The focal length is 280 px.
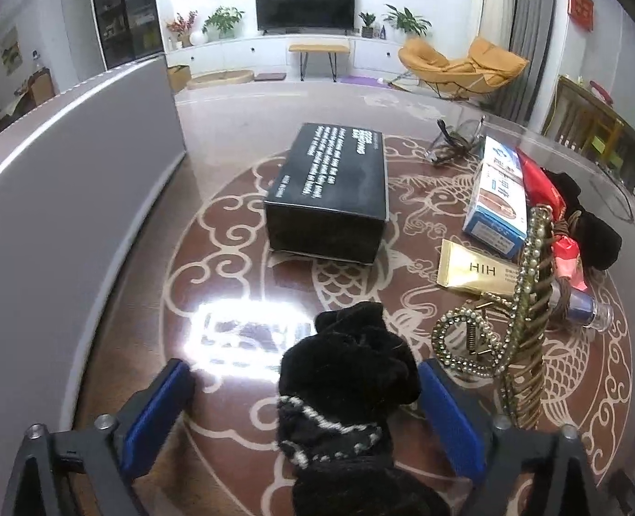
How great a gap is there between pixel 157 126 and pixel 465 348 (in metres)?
0.244

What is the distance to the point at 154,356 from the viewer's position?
11.1 cm

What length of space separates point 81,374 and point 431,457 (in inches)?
6.62

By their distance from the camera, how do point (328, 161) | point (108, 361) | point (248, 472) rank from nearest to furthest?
point (248, 472) < point (108, 361) < point (328, 161)

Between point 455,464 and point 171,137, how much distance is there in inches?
10.53

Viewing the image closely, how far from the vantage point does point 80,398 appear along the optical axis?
0.091m

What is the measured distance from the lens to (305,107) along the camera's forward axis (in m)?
0.302

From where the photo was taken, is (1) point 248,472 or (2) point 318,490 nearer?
(2) point 318,490

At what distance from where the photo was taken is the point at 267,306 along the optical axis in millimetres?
132

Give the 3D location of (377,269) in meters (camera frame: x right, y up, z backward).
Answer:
(0.032, -0.006, -0.149)

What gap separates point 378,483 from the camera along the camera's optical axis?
0.187 feet

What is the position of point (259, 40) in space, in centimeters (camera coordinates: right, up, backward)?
(-48.8, 201.4, -199.4)

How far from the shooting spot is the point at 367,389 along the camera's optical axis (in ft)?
0.245

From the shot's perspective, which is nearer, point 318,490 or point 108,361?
point 318,490

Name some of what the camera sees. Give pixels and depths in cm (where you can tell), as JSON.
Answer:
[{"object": "blue-and-white carton", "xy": [499, 194], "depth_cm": 16.6}, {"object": "white-flecked band", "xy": [332, 438]}, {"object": "gold tube", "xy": [474, 270], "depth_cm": 14.3}, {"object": "grey panel", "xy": [54, 185]}]

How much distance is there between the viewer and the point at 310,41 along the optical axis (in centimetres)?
197.5

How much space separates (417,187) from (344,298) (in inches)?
4.59

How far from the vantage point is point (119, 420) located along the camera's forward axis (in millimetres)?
58
